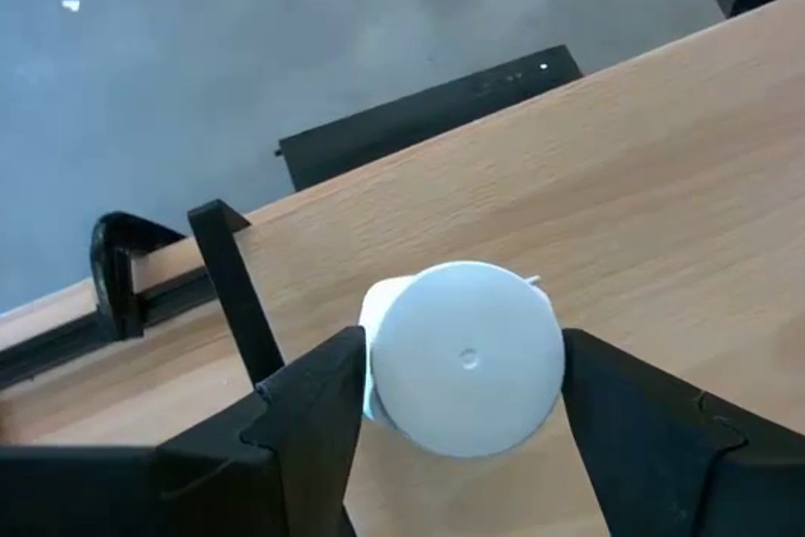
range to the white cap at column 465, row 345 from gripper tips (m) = 0.016
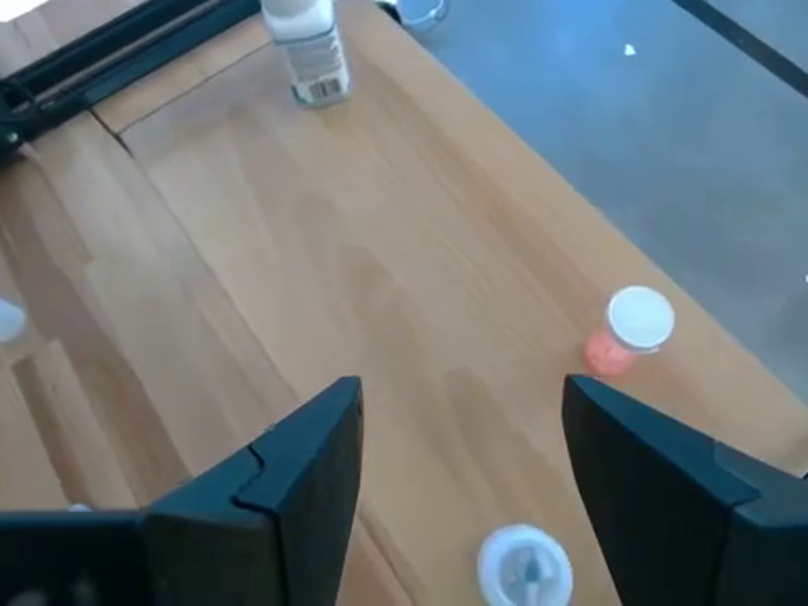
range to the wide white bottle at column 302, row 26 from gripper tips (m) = 0.267
